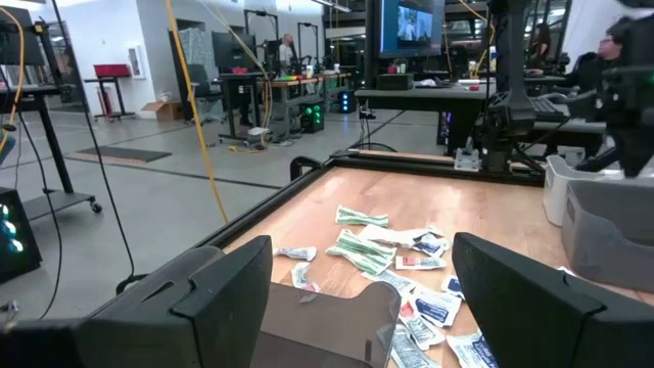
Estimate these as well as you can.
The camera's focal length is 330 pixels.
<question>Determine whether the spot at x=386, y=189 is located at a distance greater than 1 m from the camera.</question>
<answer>No</answer>
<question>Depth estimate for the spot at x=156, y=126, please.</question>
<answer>I'd say 5.173 m.</answer>
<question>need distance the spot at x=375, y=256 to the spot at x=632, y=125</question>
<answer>My estimate is 0.386 m.</answer>
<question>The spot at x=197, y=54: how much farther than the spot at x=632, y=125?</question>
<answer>3.873 m behind.</answer>
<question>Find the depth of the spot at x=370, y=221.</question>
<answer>0.526 m.</answer>
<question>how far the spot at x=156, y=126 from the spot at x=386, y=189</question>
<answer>Best guess: 5.417 m.</answer>
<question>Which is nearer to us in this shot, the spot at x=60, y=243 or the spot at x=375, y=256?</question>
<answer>The spot at x=375, y=256 is nearer the lens.</answer>
